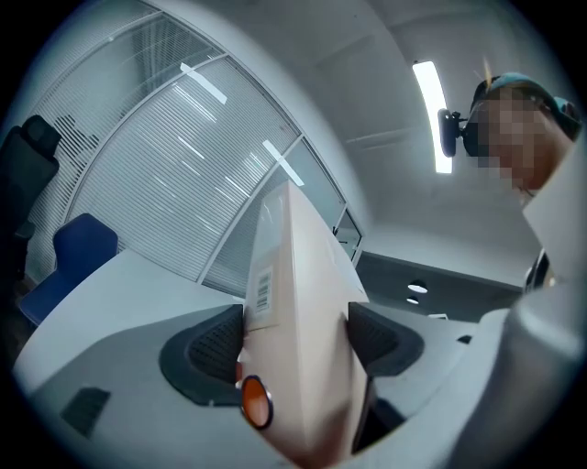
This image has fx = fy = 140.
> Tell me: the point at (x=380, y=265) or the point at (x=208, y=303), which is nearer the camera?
The point at (x=208, y=303)
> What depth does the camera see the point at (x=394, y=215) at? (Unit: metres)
About 2.27 metres
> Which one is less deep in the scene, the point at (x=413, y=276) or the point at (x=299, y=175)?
The point at (x=299, y=175)
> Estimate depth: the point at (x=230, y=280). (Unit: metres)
About 1.01 metres
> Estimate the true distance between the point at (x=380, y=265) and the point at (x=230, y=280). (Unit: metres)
About 3.72 metres
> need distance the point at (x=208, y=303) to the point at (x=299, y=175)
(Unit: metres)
About 1.27 metres
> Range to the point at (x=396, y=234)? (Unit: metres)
About 2.08 metres
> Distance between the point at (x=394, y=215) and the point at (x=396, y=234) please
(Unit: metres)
About 0.43 metres
